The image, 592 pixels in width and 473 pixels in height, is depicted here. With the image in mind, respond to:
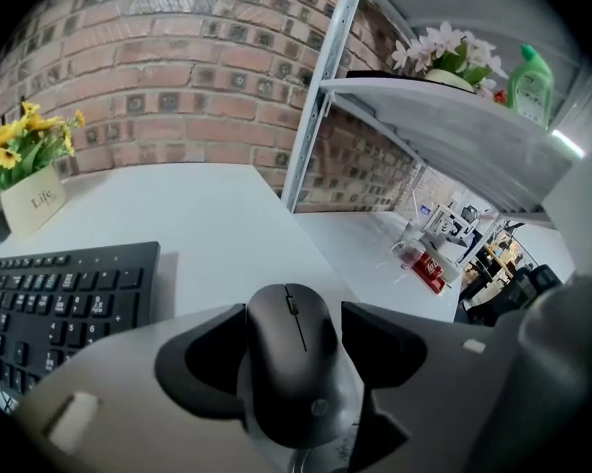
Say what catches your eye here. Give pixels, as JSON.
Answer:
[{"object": "mouse", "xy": [290, 375]}]

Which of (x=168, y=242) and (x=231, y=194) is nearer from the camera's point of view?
(x=168, y=242)

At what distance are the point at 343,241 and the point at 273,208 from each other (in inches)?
12.57

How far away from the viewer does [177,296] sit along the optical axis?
97 mm

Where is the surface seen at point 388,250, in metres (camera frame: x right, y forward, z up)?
(0.352, 0.522, -0.056)

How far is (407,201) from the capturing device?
0.936m

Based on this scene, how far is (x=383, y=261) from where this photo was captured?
1.500ft

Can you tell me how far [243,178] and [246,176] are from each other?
0.050ft

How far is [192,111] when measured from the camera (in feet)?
0.766

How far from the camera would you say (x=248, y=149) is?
35.7 centimetres

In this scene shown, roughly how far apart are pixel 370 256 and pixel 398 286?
127 mm

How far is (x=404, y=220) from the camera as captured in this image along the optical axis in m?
0.887

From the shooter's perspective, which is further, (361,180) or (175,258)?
(361,180)

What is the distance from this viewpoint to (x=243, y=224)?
186mm

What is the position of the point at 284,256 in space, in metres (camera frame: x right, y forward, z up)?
(-0.013, 0.164, -0.022)

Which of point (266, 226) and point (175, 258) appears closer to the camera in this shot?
point (175, 258)

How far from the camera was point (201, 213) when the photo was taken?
0.180m

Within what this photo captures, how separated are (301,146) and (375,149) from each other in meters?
0.415
